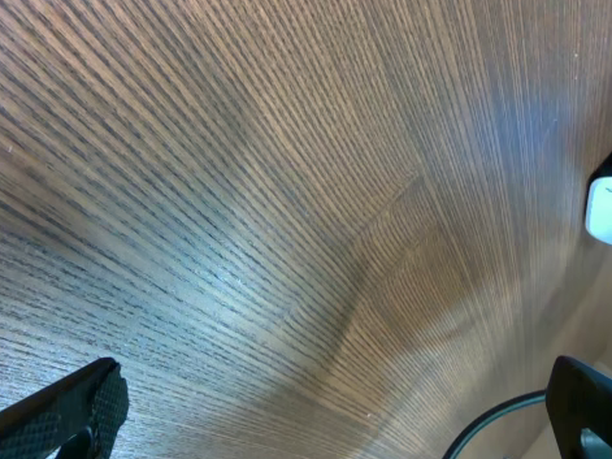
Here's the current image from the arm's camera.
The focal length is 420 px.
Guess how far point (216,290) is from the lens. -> Roughly 5 inches.
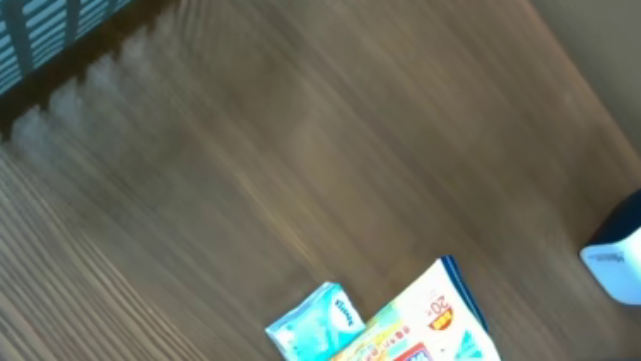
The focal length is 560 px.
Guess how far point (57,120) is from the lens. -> Roughly 17 inches.
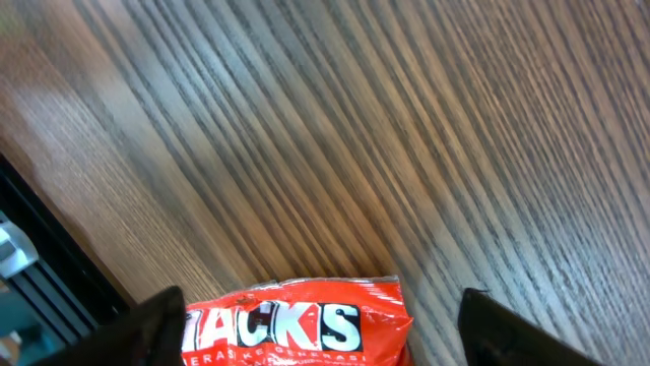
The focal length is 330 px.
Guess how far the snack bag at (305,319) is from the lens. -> Roughly 5 inches.
